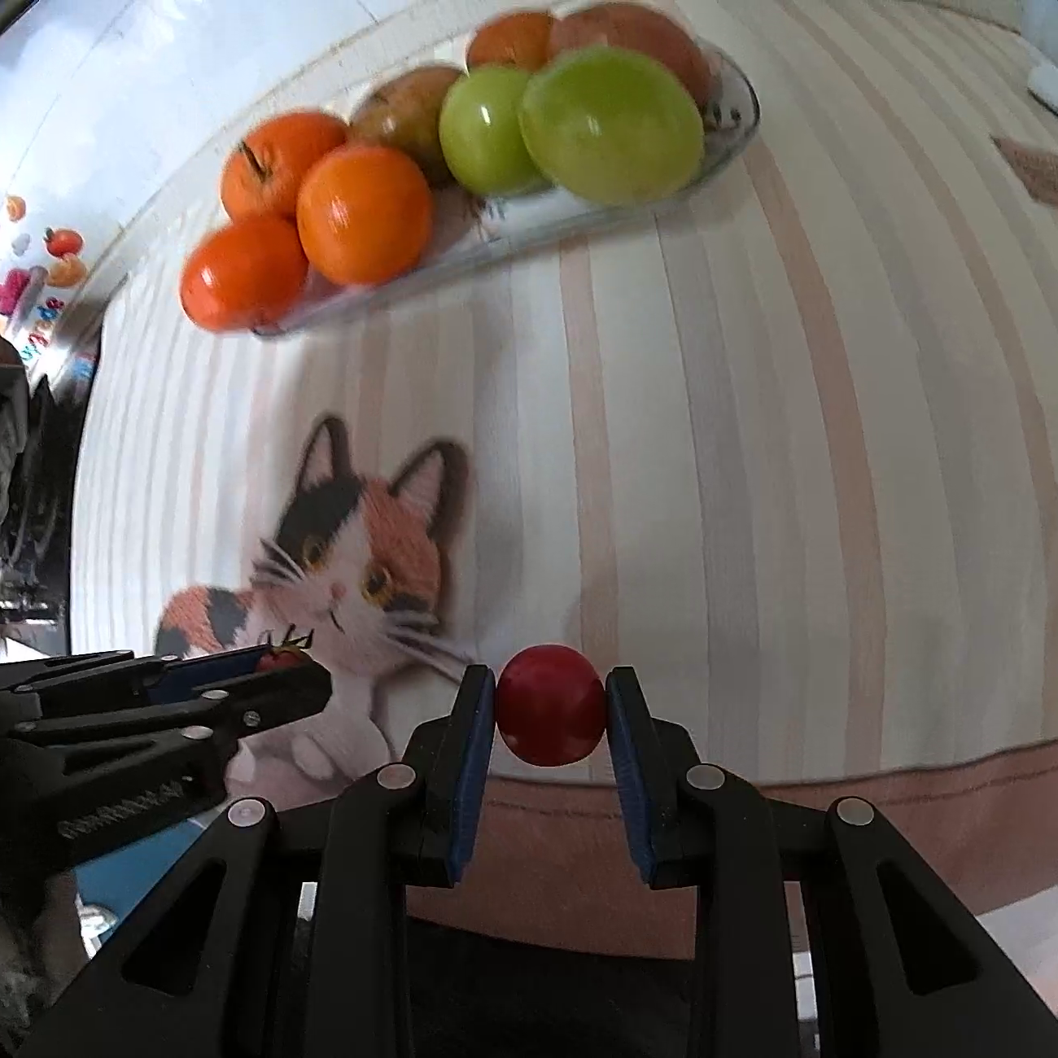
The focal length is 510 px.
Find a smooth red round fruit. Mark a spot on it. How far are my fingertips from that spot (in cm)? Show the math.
Where the fingertips would meet: at (552, 692), depth ≈ 12.9 cm
Smooth red round fruit: at (549, 703), depth ≈ 10.7 cm
Ahead = object depth - fingertip depth = 10.7 - 12.9 = -2.2 cm
Right of the fingertips ≈ -0.1 cm
Down from the fingertips ≈ -0.4 cm
Distance = √(ahead² + right² + down²) = √((-2.2)² + (-0.1)² + (-0.4)²) = 2.2 cm
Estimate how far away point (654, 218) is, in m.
0.16
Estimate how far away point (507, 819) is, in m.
0.17
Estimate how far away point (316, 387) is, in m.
0.21
